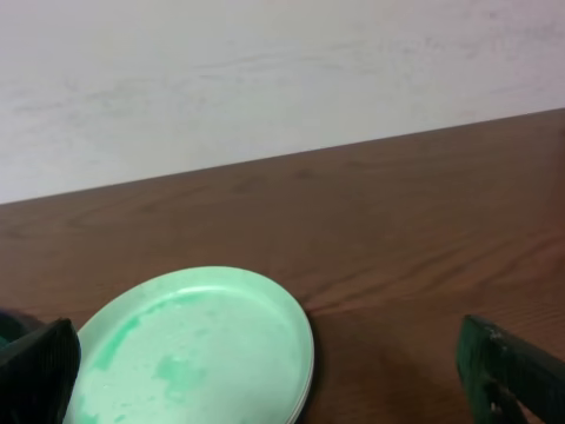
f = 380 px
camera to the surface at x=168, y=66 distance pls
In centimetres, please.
In camera coordinates, the surface at x=168, y=66 has a depth of 53.0 cm.
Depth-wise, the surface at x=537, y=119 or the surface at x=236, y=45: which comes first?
Weighing the surface at x=537, y=119 against the surface at x=236, y=45 for camera distance, the nearer is the surface at x=236, y=45.
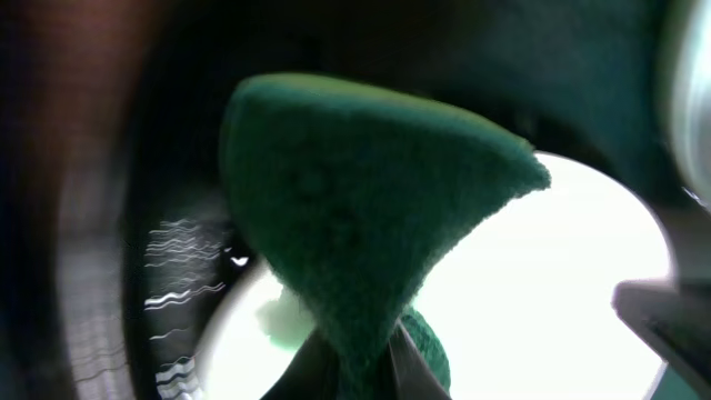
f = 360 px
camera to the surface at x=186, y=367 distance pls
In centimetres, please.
In camera coordinates, the surface at x=186, y=367 has a depth of 12.7 cm.
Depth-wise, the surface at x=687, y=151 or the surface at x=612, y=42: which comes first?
Weighing the surface at x=687, y=151 against the surface at x=612, y=42 for camera distance, the nearer is the surface at x=612, y=42.
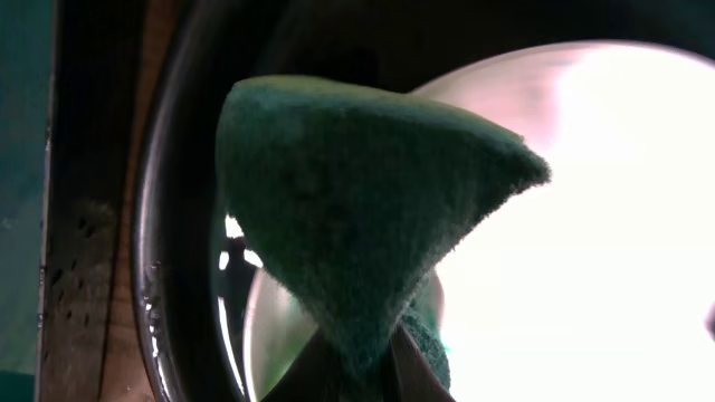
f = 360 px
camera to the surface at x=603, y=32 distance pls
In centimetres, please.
In camera coordinates, the surface at x=603, y=32 has a depth of 10.7 cm.
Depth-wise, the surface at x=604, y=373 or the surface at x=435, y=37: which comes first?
Weighing the surface at x=604, y=373 against the surface at x=435, y=37 for camera distance, the nearer is the surface at x=435, y=37.
